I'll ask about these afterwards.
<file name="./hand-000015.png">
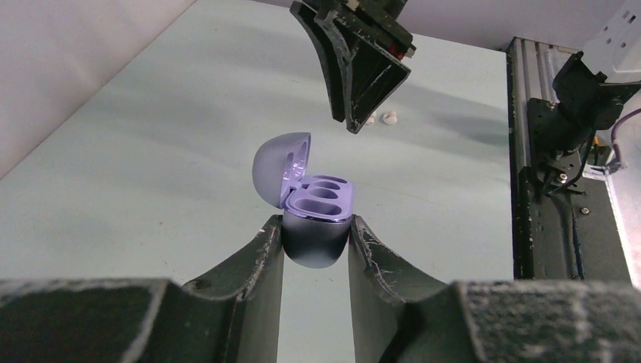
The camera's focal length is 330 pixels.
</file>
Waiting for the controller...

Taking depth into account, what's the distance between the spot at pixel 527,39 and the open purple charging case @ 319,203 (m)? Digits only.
0.811
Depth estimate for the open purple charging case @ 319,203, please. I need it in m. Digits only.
0.127
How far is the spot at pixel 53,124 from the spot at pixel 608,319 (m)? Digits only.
0.661
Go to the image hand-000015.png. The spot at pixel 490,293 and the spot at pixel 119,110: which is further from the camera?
spot at pixel 119,110
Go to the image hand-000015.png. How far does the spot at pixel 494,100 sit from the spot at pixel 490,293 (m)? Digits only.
0.660
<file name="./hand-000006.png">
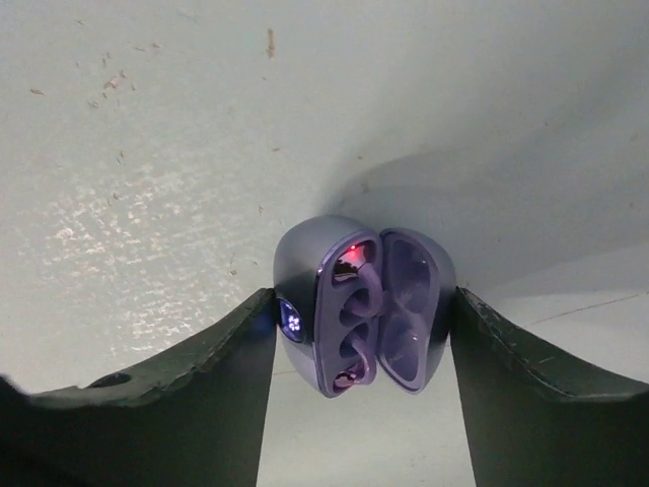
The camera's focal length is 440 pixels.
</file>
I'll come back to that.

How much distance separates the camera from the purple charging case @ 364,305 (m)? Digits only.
0.131
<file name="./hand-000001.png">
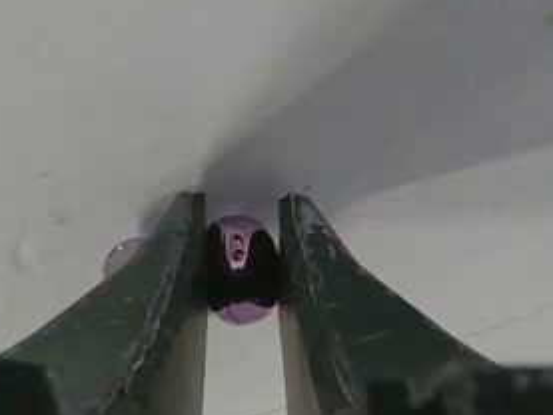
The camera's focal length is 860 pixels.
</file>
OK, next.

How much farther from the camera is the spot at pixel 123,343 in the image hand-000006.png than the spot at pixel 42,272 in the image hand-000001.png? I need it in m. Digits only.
0.051
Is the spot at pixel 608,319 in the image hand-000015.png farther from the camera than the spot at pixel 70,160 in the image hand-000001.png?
No.
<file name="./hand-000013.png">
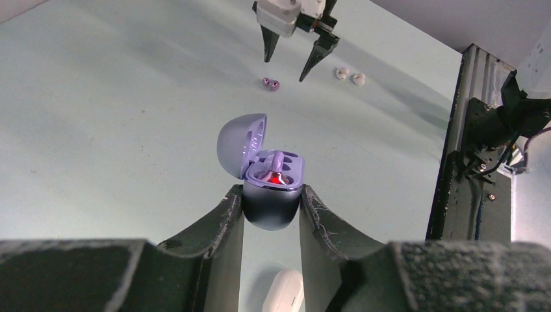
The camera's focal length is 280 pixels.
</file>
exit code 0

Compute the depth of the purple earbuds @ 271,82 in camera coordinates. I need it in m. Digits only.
0.481
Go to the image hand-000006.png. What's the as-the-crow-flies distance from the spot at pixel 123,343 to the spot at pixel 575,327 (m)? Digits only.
0.194
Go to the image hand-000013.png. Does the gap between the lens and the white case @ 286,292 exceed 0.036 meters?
Yes.
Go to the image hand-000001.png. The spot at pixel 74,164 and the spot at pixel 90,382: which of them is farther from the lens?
spot at pixel 74,164
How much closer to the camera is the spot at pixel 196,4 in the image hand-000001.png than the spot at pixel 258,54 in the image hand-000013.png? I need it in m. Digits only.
0.386
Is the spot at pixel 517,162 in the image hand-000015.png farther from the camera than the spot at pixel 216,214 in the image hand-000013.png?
Yes.
